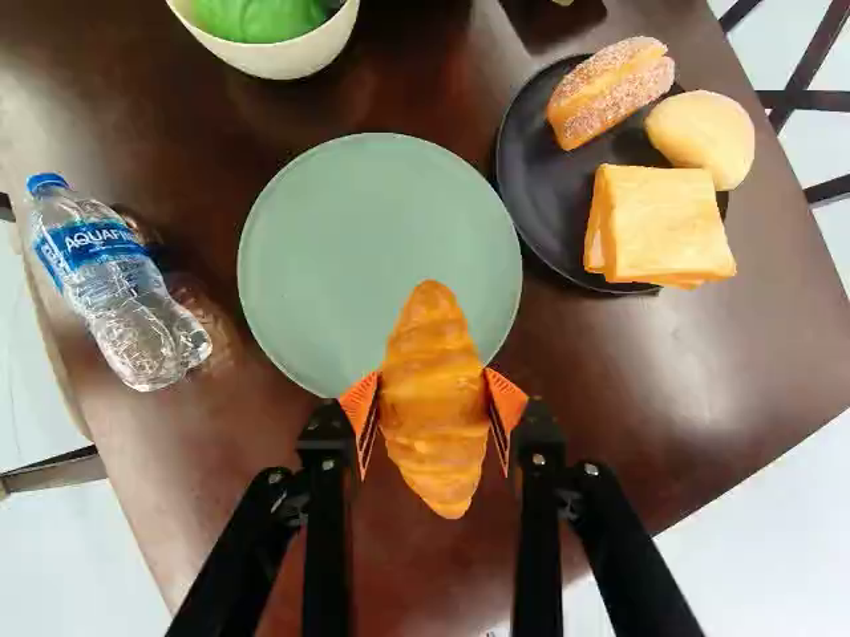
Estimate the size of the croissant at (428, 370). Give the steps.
Real size ≈ 13.5 cm
Edges: (420, 282), (443, 515)
Size in the image = √((443 − 420)² + (515 − 282)²) = 234 px
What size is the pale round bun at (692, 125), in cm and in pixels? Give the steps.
Real size ≈ 10.3 cm
Edges: (657, 106), (752, 159)
Size in the image = √((752 − 657)² + (159 − 106)²) = 109 px
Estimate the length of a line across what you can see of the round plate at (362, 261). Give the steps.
Real size ≈ 25.3 cm
Edges: (240, 289), (513, 227)
Size in the image = √((513 − 240)² + (289 − 227)²) = 280 px
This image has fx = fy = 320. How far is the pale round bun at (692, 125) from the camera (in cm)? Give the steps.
Distance from the camera = focal length × real size / size in the image = 320 × 10.3 / 109 = 30.2 cm
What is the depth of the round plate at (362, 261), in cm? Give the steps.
Distance from the camera = focal length × real size / size in the image = 320 × 25.3 / 280 = 28.9 cm
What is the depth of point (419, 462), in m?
0.170
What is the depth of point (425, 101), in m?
0.321
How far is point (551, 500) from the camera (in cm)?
11.1
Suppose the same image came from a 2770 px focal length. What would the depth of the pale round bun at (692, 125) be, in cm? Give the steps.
Distance from the camera = focal length × real size / size in the image = 2770 × 10.3 / 109 = 261.8 cm
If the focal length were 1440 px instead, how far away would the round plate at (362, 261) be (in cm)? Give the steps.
Distance from the camera = focal length × real size / size in the image = 1440 × 25.3 / 280 = 130.1 cm
